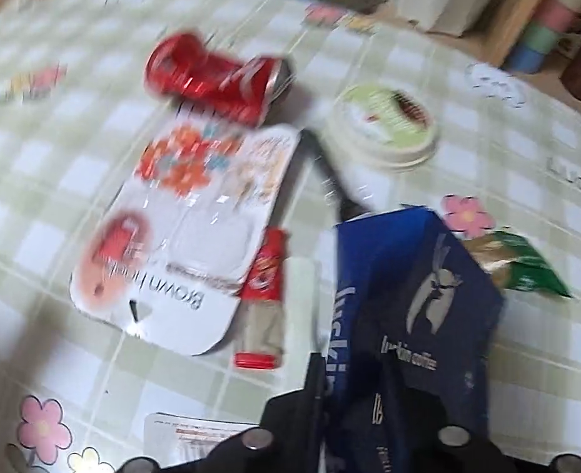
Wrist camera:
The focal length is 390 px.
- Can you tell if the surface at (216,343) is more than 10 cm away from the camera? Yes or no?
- Yes.
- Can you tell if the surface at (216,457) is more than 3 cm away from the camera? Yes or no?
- Yes.
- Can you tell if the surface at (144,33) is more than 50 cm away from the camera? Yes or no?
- No.
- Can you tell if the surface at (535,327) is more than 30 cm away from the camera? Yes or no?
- No.
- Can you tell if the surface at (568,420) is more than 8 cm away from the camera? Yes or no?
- Yes.
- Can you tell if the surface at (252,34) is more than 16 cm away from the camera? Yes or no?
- Yes.
